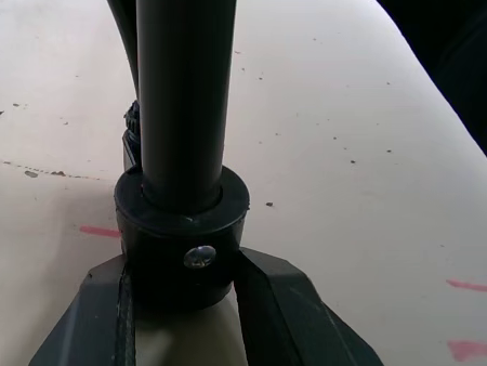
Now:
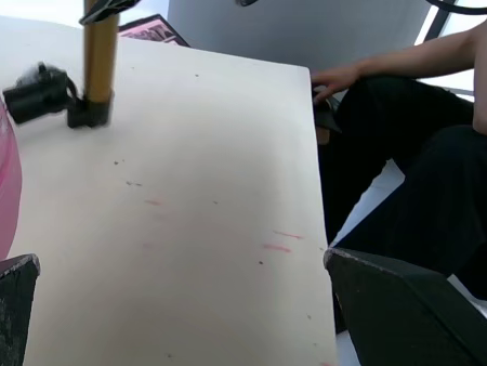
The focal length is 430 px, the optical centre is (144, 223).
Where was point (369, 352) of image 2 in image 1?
on the gripper
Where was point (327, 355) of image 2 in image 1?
out of view
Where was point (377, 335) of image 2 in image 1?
on the gripper
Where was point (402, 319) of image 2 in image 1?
on the gripper
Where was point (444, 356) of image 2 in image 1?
on the gripper
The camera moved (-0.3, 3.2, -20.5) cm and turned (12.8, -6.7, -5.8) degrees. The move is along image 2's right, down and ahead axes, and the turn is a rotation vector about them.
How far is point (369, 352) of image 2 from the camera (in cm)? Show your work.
In image 1: it moves with the camera, so can't triangulate
Depth ≈ 8.5 cm
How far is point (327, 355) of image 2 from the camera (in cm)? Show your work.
In image 1: out of view, so can't triangulate
Depth ≈ 22.7 cm
